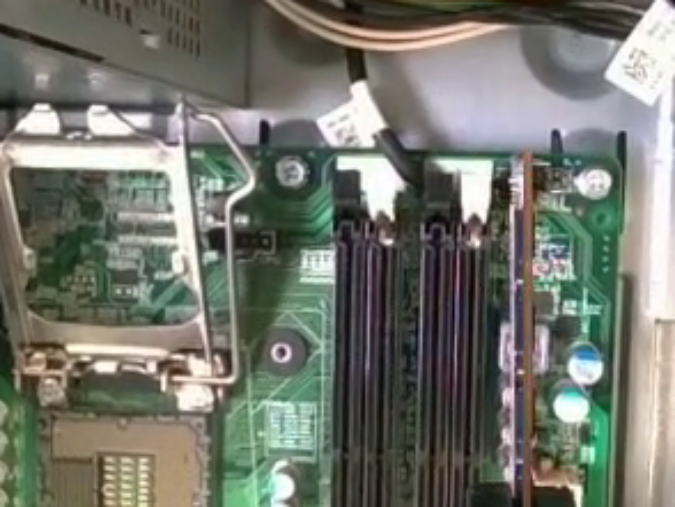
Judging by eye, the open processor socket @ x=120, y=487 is 9.1 inches from the camera.
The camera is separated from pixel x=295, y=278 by 8.8 inches.
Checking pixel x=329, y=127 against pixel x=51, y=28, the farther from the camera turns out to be pixel x=329, y=127.
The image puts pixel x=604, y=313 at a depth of 8.4 inches.
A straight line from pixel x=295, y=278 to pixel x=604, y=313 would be 3.0 inches long.
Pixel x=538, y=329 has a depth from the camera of 8.2 inches.
